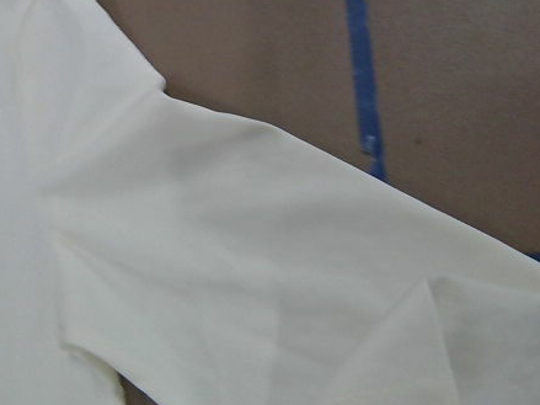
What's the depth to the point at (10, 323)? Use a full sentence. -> The point at (10, 323) sits 0.305 meters from the camera.
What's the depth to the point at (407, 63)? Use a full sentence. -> The point at (407, 63) sits 0.283 meters from the camera.
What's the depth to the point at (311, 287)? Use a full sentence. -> The point at (311, 287) sits 0.277 meters from the camera.
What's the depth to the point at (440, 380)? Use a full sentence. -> The point at (440, 380) sits 0.186 meters from the camera.
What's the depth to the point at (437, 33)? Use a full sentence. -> The point at (437, 33) sits 0.281 meters from the camera.
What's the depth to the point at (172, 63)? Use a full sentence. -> The point at (172, 63) sits 0.304 meters from the camera.
